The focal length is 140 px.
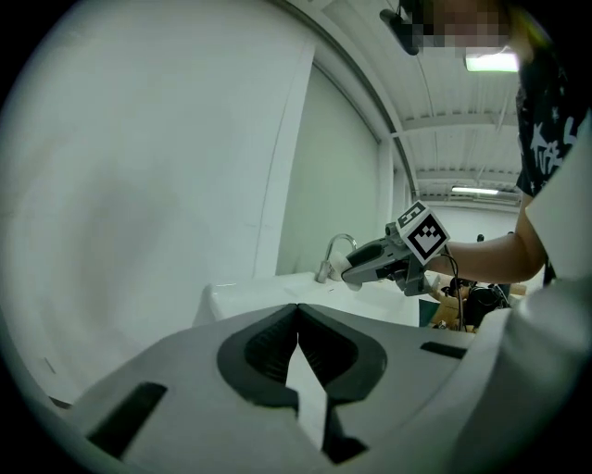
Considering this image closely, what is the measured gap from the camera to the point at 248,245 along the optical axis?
46.4 cm

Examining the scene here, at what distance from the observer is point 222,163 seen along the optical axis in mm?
369

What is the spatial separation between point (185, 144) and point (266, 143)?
10.77 inches

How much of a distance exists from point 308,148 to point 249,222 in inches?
27.69

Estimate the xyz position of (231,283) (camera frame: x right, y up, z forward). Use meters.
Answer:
(-0.214, -0.155, 0.426)

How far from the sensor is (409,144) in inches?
81.71

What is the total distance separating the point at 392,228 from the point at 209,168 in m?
0.485

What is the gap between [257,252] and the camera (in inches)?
19.16

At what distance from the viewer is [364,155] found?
147.8 cm

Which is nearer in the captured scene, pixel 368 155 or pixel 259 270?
pixel 259 270

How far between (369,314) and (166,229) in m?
0.930

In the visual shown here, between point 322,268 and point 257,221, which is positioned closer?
point 257,221

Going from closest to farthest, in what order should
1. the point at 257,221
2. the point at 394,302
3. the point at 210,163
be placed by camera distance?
the point at 210,163
the point at 257,221
the point at 394,302

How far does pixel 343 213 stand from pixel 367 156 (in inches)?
40.59

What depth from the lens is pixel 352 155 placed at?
1.258 m

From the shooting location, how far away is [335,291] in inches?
26.93

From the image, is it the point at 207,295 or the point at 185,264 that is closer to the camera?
the point at 185,264

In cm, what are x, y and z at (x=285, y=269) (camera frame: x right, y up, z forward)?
(-5.8, -18.9, 79.0)

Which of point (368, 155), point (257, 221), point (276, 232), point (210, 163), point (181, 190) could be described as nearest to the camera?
point (181, 190)

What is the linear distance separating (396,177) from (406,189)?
0.599 meters

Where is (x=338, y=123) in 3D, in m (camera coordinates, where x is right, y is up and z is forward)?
(0.399, 1.061, 1.065)

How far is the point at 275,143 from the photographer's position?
1.575 feet

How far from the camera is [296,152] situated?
0.767 metres
